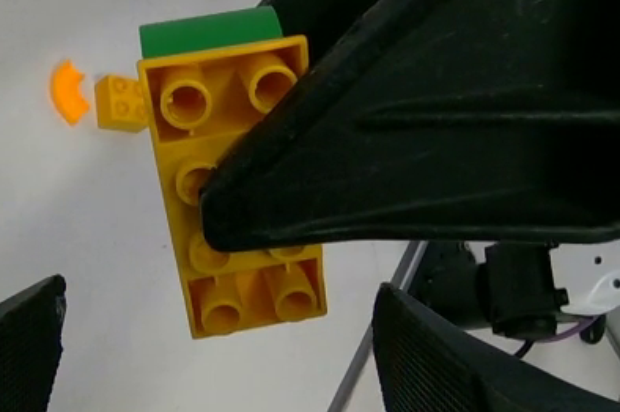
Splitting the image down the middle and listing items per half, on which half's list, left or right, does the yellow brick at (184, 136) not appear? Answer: Right
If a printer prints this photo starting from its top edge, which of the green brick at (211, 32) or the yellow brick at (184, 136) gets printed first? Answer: The green brick
